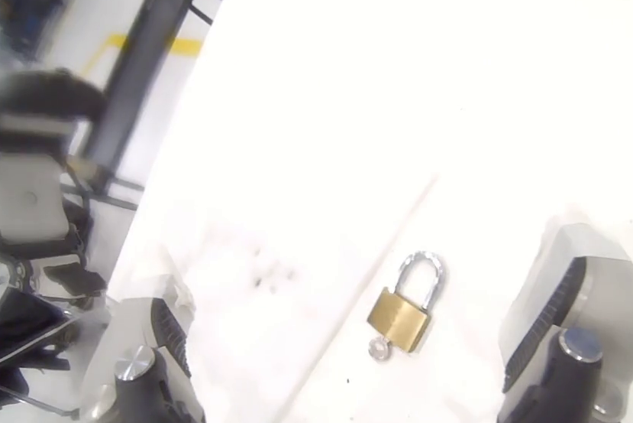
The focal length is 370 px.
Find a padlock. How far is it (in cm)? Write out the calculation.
Location: (401, 322)
Edges: (377, 360), (433, 254)
Size in the image = sqrt((433 - 377)^2 + (360 - 254)^2) = 120 px
True size ≈ 9.8 cm
Distance from the camera = focal length * true size / size in the image = 370 * 9.8 / 120 = 30.2 cm
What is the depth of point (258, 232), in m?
0.406
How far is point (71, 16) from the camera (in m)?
2.949
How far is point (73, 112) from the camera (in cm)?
21.5
